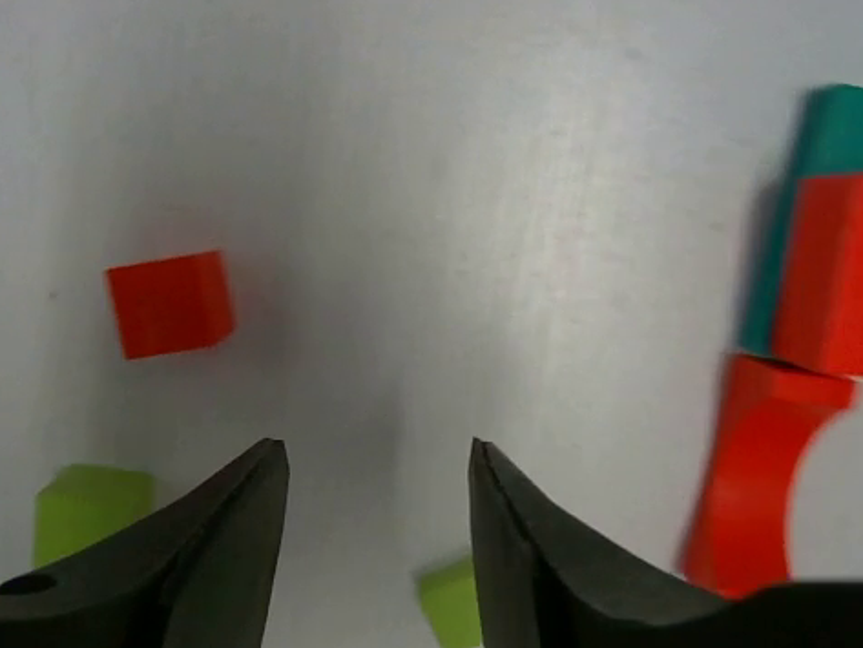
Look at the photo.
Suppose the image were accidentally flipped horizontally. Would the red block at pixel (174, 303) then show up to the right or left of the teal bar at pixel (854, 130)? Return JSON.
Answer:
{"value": "right"}
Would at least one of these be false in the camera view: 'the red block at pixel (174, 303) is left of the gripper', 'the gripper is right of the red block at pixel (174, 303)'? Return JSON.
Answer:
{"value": "no"}
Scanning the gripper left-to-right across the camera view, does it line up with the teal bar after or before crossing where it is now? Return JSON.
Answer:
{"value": "after"}
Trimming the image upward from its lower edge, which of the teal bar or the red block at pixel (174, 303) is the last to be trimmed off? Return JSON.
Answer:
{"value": "the teal bar"}
